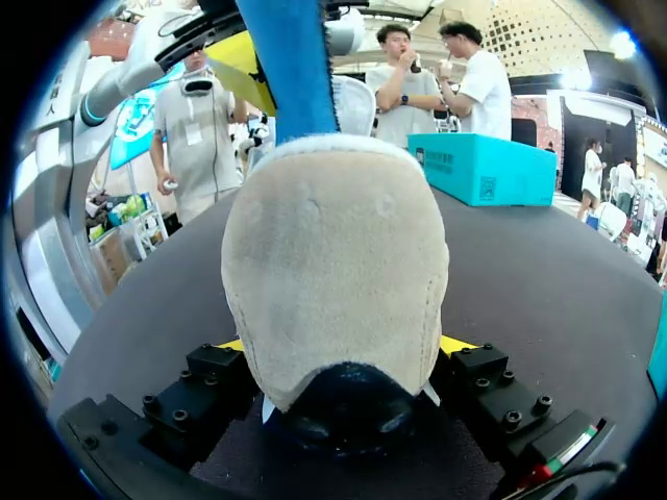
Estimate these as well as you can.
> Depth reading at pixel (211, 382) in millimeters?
56
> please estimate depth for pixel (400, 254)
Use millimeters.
56
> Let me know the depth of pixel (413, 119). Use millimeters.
939
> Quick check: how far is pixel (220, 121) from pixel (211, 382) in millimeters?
1182
